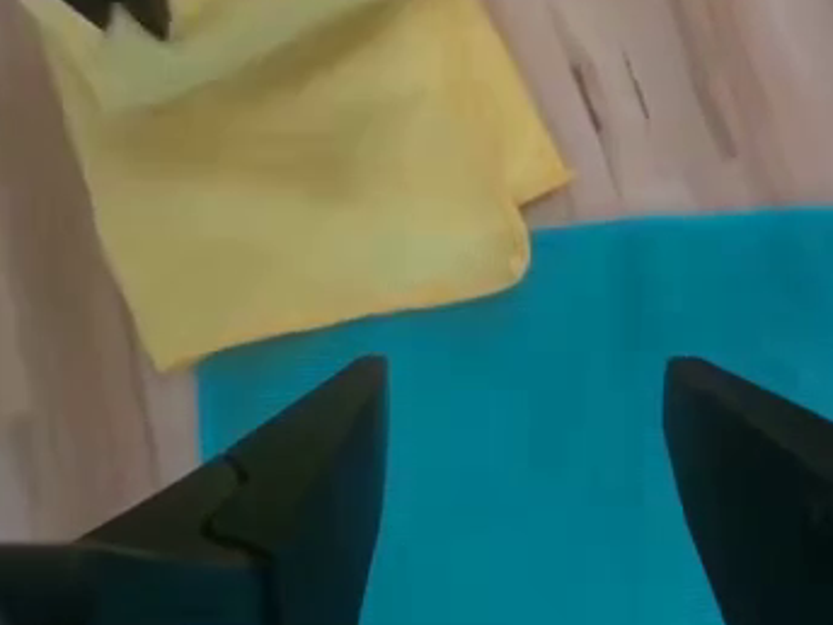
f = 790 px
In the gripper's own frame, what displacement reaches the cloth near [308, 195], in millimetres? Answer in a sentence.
The hand-frame displacement from the fingertips to the cloth near [308, 195] is 62 mm to the left, 23 mm down and 169 mm forward.
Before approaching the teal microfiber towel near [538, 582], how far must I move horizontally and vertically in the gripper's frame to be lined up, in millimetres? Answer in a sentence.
The gripper should go 17 mm to the right and 134 mm down.
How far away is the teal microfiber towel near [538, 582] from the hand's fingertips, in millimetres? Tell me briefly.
Something like 171 mm.
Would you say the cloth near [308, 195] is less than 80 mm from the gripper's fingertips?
no
